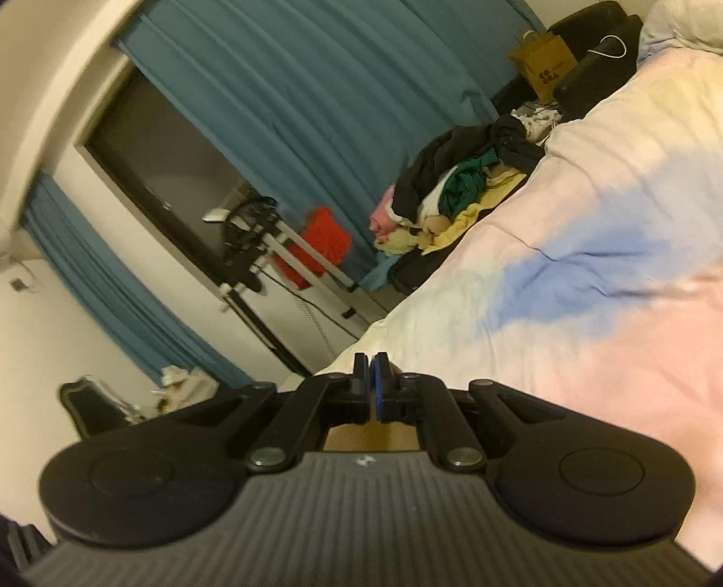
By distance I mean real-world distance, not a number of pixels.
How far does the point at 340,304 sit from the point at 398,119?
87.7 cm

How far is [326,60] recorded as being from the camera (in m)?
1.295

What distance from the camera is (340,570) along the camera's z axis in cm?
3.4

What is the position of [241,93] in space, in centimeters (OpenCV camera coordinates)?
(-57.8, -88.3, 128.9)

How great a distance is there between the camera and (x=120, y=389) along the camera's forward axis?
142.2 cm

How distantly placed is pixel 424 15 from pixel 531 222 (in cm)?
149.1

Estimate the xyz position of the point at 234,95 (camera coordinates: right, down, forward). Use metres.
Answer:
(-0.609, -0.870, 1.281)

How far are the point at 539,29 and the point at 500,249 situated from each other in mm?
1657

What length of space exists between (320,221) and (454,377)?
94.7 centimetres

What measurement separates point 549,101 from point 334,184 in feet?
3.629

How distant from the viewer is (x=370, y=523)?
4.2 cm

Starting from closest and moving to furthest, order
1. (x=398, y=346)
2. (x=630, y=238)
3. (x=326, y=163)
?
(x=630, y=238) < (x=398, y=346) < (x=326, y=163)

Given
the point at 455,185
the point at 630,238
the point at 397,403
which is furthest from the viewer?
the point at 455,185

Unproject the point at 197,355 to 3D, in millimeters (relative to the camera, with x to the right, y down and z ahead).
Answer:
(-942, 384, 1672)

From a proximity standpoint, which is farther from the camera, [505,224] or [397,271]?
[397,271]

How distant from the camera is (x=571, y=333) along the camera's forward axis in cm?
32.7

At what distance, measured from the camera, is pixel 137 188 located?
1.528m

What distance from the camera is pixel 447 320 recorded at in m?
0.504

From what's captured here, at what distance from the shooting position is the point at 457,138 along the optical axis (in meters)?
1.091

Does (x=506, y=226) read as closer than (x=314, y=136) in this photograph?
Yes

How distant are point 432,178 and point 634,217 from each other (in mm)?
870

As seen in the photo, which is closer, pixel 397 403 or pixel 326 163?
pixel 397 403

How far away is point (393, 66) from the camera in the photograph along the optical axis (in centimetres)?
133.5
